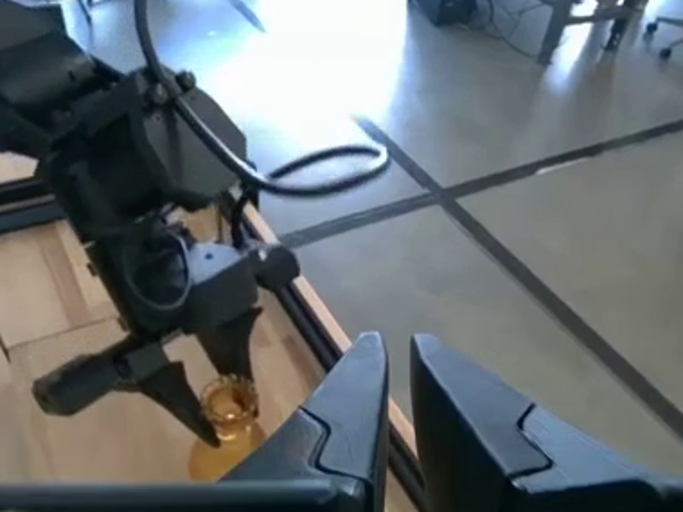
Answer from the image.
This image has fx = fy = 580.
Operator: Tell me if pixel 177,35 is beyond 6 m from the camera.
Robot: nope
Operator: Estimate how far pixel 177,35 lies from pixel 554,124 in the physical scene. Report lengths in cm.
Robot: I get 198.3 cm.
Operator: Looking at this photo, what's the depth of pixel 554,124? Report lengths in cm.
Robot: Estimated at 274.9 cm.
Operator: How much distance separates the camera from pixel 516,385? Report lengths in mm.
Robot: I'd estimate 1621 mm.
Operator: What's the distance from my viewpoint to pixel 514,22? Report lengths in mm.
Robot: About 3545 mm from the camera.
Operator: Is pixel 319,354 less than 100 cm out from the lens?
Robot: yep
